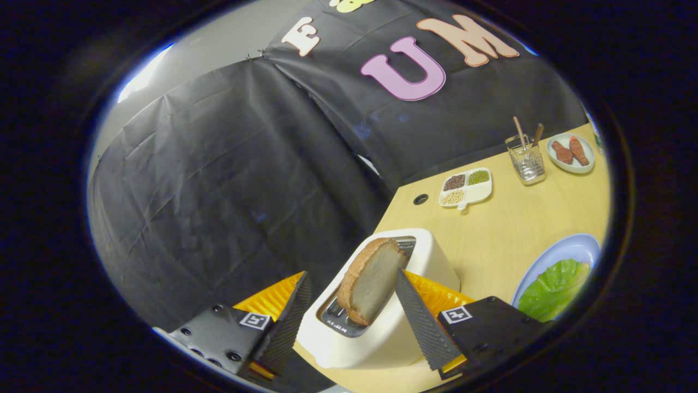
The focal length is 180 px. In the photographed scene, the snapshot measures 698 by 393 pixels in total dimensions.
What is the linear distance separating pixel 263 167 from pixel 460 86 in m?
0.90

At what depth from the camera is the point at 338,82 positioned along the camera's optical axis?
0.70 metres

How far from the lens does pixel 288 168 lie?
73.5 centimetres

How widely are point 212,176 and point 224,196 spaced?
0.11 m

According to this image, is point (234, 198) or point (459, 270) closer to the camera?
point (459, 270)

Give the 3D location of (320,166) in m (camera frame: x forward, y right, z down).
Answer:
(0.838, -0.163, -0.206)

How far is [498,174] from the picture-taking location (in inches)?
16.16

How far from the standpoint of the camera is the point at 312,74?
71.4cm

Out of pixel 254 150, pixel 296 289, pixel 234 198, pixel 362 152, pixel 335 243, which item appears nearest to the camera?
pixel 296 289

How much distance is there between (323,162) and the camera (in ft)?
2.76

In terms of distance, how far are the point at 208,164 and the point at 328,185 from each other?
57.5 cm

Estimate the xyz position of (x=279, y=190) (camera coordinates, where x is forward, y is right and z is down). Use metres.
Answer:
(0.701, -0.314, -0.061)

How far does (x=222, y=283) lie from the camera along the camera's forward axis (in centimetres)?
47.7

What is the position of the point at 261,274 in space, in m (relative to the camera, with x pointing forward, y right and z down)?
(0.582, -0.366, 0.321)

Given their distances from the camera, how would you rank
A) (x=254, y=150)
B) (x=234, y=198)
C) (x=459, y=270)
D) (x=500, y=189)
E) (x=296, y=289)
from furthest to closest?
(x=254, y=150)
(x=234, y=198)
(x=500, y=189)
(x=459, y=270)
(x=296, y=289)

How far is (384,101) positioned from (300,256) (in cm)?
86.8

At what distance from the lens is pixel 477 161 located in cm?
55.0

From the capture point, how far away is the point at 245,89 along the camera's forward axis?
62.2 cm

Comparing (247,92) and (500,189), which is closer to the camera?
(500,189)

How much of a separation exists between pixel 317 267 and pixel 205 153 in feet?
2.46

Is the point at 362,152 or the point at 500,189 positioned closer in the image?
the point at 500,189

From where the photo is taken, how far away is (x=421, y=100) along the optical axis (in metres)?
0.60

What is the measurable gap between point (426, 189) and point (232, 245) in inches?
30.79
